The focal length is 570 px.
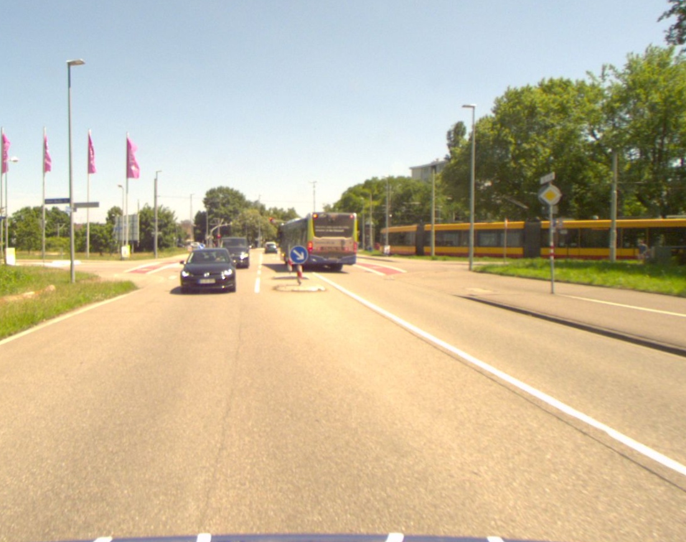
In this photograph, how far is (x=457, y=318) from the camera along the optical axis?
535 inches

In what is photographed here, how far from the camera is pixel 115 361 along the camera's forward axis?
771 centimetres

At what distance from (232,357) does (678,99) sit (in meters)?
57.4

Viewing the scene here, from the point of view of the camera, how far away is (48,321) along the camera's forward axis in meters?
10.9

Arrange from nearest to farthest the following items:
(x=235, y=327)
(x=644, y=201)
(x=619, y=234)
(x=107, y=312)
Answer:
(x=235, y=327) → (x=107, y=312) → (x=619, y=234) → (x=644, y=201)

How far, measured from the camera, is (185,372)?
7186 millimetres

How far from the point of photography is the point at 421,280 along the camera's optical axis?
25.5 m

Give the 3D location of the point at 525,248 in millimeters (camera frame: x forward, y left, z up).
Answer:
(51216, -13747, 1880)

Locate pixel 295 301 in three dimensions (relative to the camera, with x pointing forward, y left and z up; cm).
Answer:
(1609, 152, -86)

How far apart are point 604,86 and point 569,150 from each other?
9264 millimetres

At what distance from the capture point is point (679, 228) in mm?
46964

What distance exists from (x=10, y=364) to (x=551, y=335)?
9554mm

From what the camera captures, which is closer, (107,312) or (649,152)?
(107,312)

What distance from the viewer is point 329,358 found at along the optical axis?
835 centimetres

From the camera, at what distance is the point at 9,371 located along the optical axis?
268 inches

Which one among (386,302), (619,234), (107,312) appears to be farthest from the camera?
(619,234)

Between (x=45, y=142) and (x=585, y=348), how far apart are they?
4878 centimetres

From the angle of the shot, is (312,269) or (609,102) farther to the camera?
(609,102)

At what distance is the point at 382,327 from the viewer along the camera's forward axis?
11.4m

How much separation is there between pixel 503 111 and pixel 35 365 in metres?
65.4

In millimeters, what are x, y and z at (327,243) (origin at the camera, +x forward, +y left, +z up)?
(28913, 1108, 1351)

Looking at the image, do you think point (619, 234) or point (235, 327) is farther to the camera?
point (619, 234)

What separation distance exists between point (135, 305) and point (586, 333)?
10.4m
